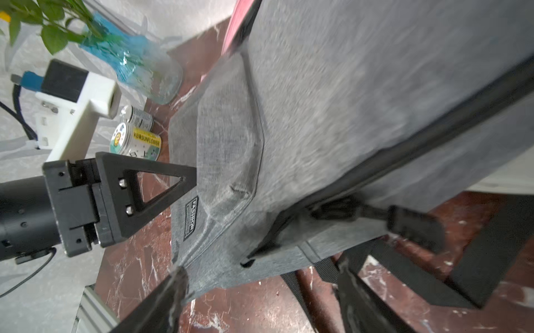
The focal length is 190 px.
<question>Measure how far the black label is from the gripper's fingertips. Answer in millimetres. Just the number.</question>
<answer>141</answer>
